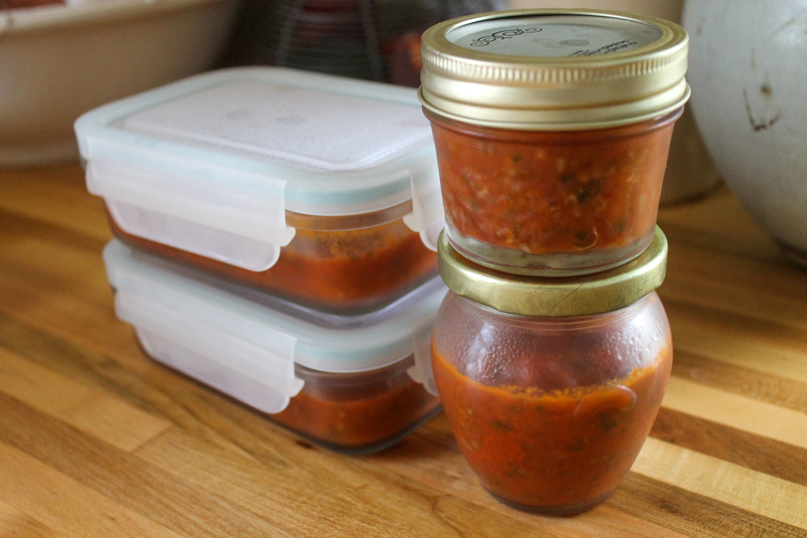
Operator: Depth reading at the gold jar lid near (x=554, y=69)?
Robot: 29.6 cm
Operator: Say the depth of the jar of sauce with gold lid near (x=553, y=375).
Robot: 33.2 cm
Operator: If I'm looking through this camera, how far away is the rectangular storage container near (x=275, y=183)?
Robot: 36.6 cm
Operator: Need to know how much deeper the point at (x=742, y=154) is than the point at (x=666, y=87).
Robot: 14.3 cm
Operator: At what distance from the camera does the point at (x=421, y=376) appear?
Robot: 39.7 cm
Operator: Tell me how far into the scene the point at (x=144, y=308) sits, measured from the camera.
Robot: 43.3 cm
